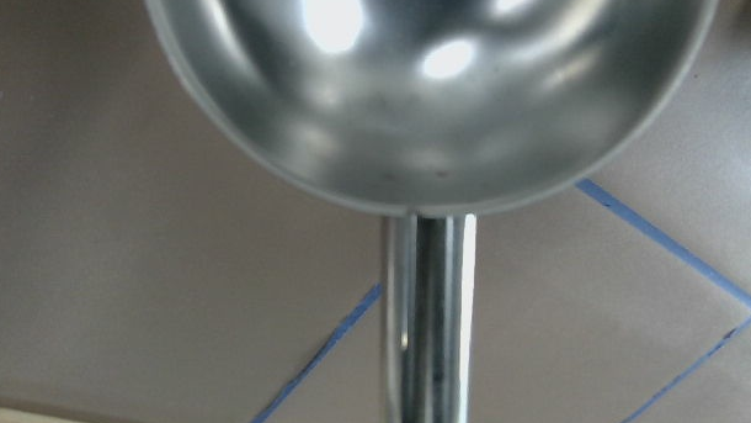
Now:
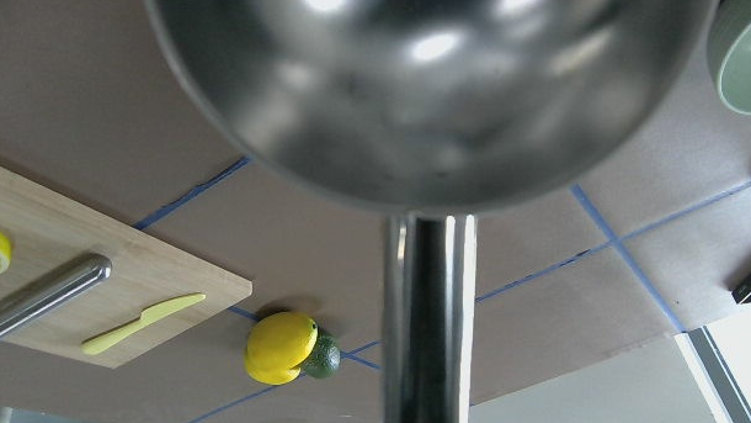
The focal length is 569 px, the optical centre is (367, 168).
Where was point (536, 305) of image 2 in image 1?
[694, 408]
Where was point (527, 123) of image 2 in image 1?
moved
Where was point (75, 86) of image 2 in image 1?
[140, 314]
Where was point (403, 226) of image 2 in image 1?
moved
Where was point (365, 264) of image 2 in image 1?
[490, 417]
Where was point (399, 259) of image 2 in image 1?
moved
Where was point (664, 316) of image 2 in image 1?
out of view
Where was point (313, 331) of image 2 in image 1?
out of view
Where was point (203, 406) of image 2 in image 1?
out of view
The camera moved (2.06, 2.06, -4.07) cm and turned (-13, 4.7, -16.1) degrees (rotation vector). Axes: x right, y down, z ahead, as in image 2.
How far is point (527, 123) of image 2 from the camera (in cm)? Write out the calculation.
Same point in image 1: it moved, so can't triangulate
Depth ≈ 12.8 cm
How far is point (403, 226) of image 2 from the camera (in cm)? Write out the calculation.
Same point in image 1: it moved, so can't triangulate
Depth ≈ 10.9 cm
